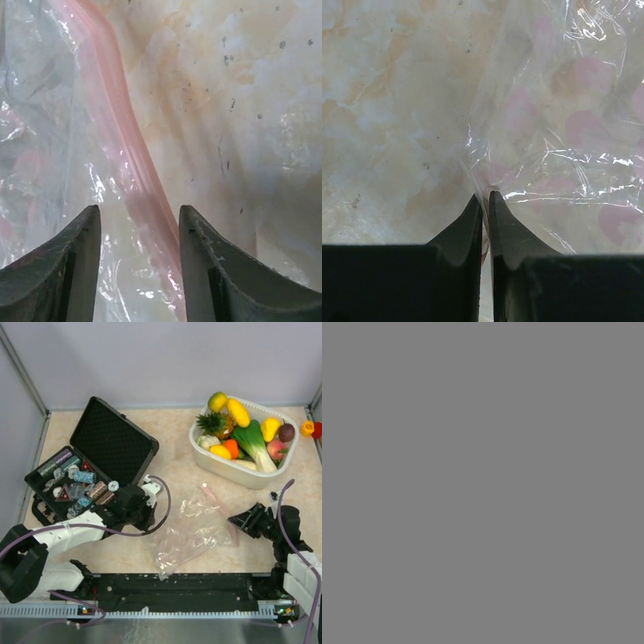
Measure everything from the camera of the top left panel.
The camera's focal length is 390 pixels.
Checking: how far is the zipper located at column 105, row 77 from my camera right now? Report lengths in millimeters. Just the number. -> 205
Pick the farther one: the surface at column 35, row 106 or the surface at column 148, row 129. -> surface at column 35, row 106
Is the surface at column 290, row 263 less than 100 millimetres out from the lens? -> No
